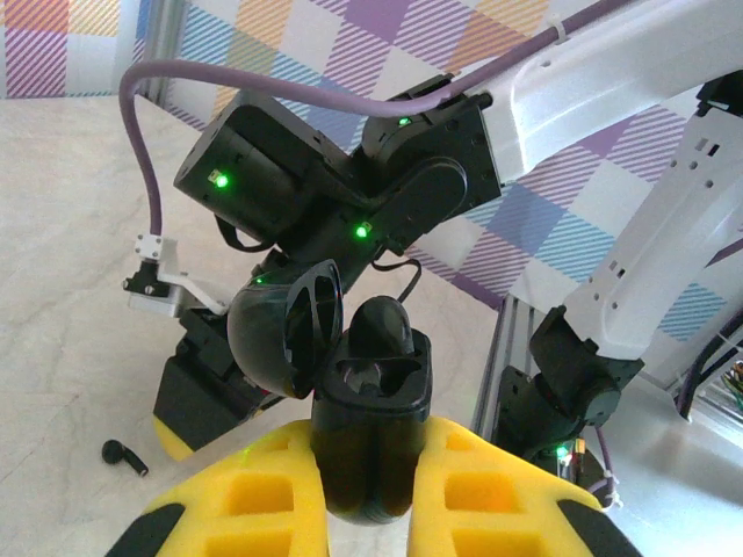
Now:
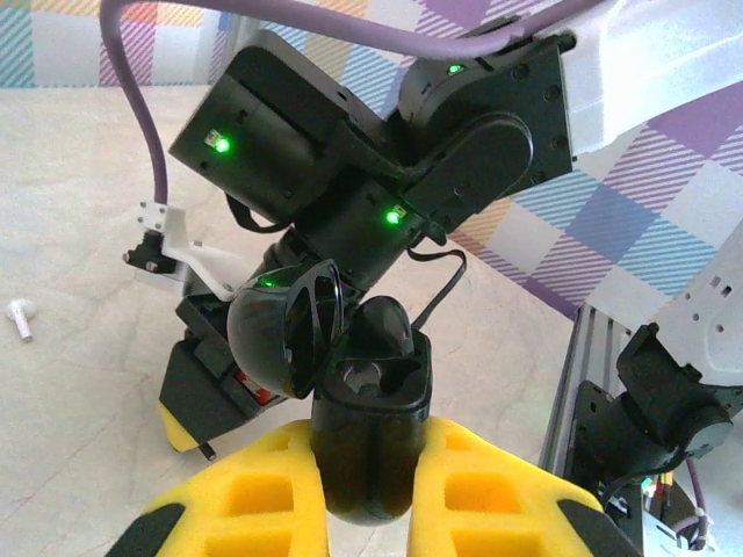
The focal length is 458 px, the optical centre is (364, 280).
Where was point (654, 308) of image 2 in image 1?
[564, 293]
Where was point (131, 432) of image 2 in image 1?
[63, 452]
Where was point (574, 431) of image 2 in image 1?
[498, 413]
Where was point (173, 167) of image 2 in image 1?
[95, 182]
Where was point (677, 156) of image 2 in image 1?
[578, 156]
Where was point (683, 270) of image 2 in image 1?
[590, 259]
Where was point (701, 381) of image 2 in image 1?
[598, 353]
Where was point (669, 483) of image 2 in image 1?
[582, 451]
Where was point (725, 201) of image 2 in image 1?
[619, 195]
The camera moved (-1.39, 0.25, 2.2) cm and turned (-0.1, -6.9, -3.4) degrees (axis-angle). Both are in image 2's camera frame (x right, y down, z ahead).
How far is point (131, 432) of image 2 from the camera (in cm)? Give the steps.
Match in image 1: (63, 452)
Lens distortion: small
Without the rotation = (63, 452) rotated by (0.1, 6.9, 3.4) degrees = (128, 424)
Disparity in y = 424 - 432 = -8 px, too small to triangulate
Estimated depth: about 28.6 cm
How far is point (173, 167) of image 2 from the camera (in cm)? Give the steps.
Match in image 1: (95, 182)
Lens distortion: small
Without the rotation = (95, 182) rotated by (0.1, 6.9, 3.4) degrees = (170, 174)
Disparity in y = 174 - 167 = 7 px, too small to triangulate
Estimated depth: about 53.9 cm
